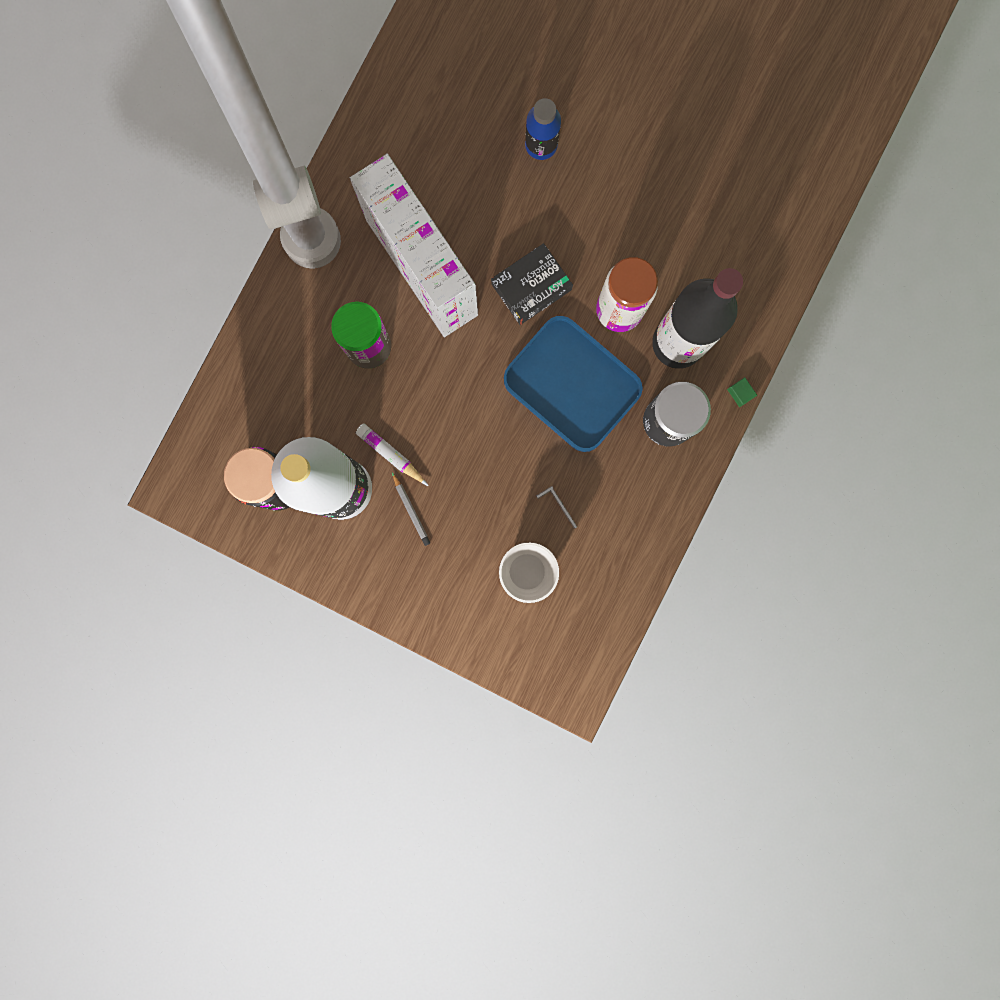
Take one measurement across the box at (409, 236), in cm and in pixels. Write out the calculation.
Actual size ≈ 24.3 cm
Edge pixels: (364, 168), (467, 321)
Apparent size = √((467 - 364)² + (321 - 168)²) = 184 px
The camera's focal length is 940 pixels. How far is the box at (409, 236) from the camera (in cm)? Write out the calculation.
Distance = focal length × actual size / apparent size = 940 × 24.3 / 184 = 124.1 cm
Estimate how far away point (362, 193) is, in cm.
120.7
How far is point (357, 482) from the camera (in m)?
1.203
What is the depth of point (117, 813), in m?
1.906
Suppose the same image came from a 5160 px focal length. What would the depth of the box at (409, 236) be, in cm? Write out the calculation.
Distance = focal length × actual size / apparent size = 5160 × 24.3 / 184 = 681.5 cm
